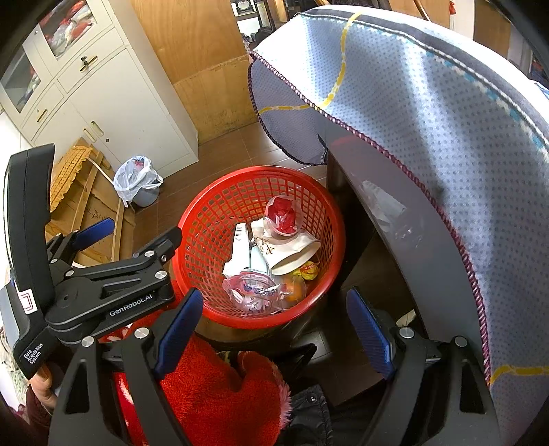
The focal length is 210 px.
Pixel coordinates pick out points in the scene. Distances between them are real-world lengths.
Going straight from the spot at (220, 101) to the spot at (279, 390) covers one hundred fifty-five centimetres.
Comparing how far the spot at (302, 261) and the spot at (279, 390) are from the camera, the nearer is the spot at (279, 390).
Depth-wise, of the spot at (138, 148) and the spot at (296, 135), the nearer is the spot at (296, 135).
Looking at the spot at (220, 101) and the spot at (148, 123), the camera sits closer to the spot at (148, 123).
